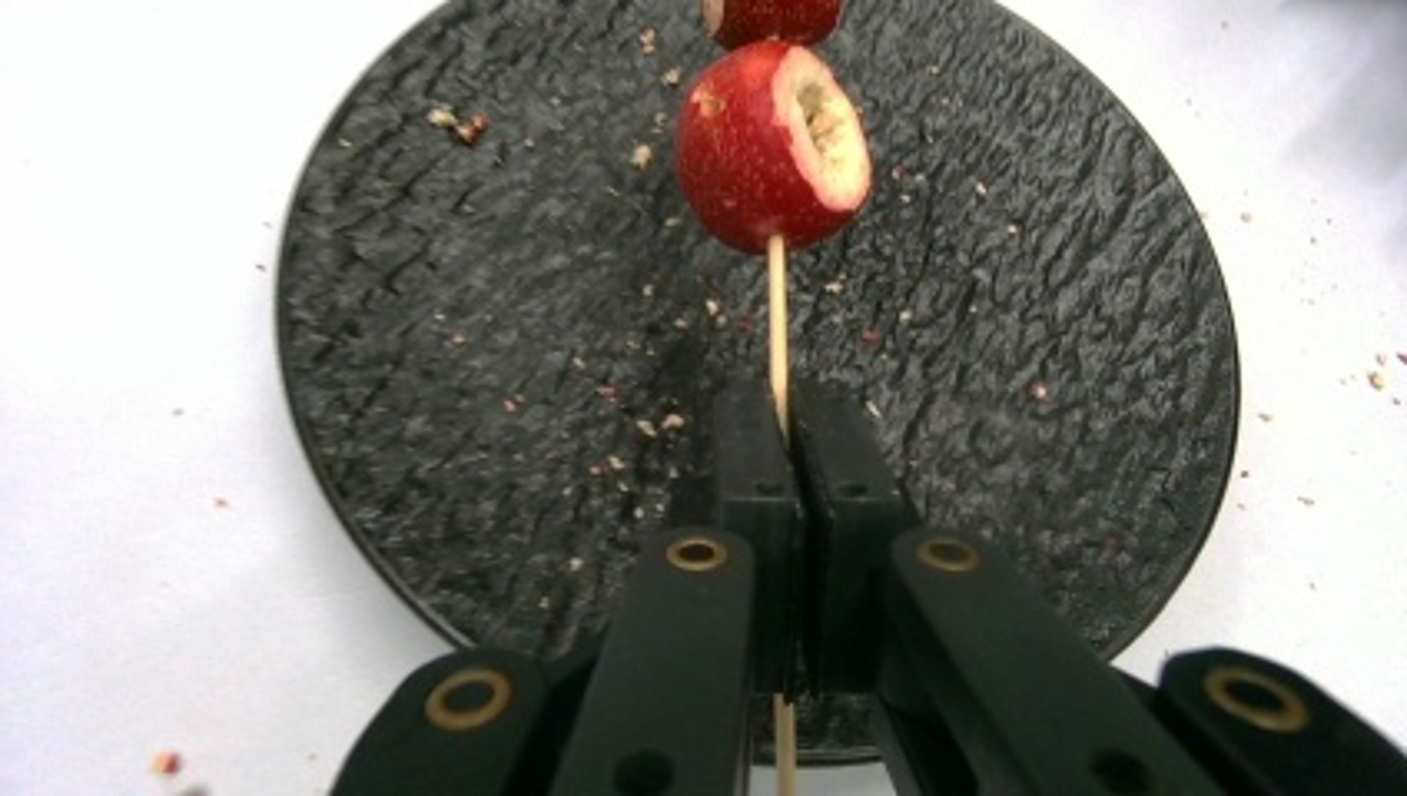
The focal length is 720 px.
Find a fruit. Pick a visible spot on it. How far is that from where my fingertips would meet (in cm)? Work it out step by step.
Where the fingertips would meet: pixel (769, 439), depth ≈ 11.2 cm
Fruit: pixel (768, 137), depth ≈ 9.4 cm
Forward = object depth - fingertip depth = 9.4 - 11.2 = -1.8 cm
Right of the fingertips ≈ -0.2 cm
Down from the fingertips ≈ -4.1 cm
Total distance = √(forward² + right² + down²) = √((-1.8)² + (-0.2)² + (-4.1)²) = 4.5 cm
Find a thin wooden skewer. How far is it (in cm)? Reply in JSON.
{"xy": [778, 363], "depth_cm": 10.9}
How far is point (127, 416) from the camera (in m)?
0.151
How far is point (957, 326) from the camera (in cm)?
16.9
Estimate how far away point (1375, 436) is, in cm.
18.0
